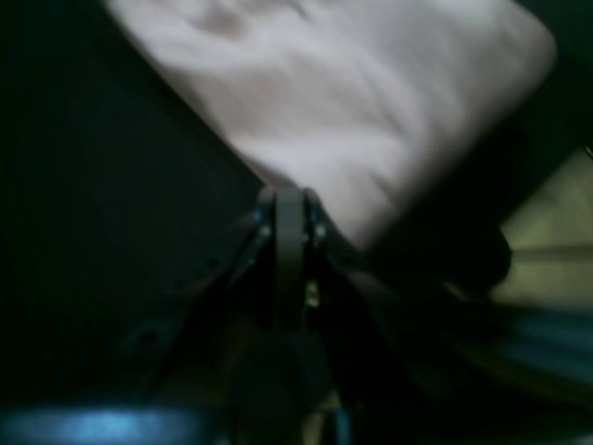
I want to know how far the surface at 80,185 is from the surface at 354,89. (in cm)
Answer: Around 17.6 cm.
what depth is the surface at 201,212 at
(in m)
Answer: 0.199 m or so.
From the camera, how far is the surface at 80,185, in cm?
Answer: About 19.3 cm.
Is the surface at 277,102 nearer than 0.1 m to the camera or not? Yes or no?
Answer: no
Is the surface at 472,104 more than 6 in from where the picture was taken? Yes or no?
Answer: yes
